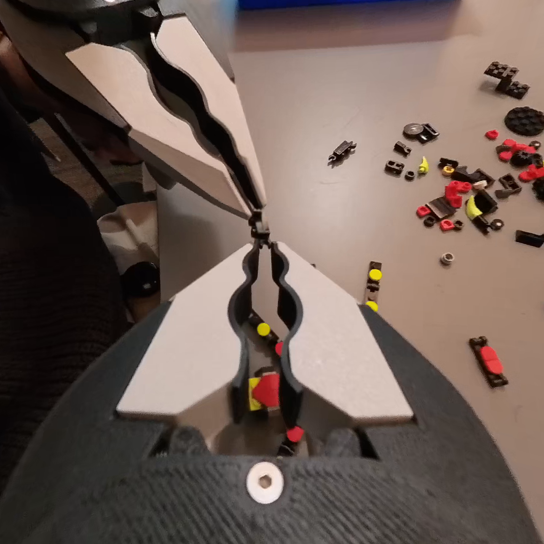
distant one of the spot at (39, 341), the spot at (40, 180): the spot at (40, 180)
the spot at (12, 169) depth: 22 cm
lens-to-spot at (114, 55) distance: 13 cm
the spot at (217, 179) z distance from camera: 14 cm
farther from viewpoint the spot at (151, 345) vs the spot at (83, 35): the spot at (83, 35)
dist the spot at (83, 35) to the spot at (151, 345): 15 cm
